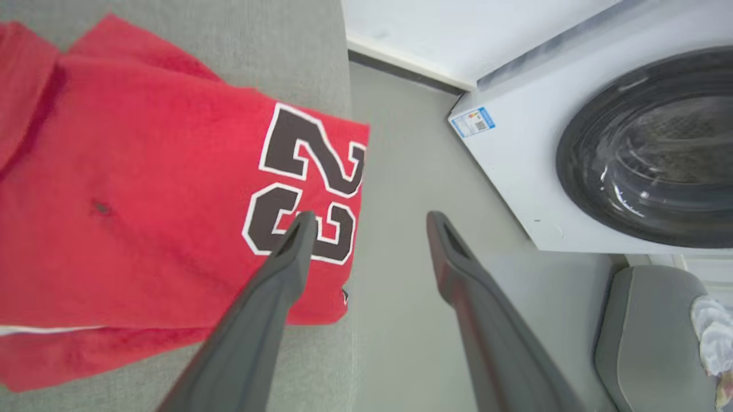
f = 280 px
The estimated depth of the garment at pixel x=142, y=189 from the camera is 15 centimetres.
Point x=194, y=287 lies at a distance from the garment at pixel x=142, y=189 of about 6 centimetres.
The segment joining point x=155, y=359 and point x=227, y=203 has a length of 10 centimetres.
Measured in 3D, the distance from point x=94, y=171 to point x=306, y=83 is 15 centimetres.
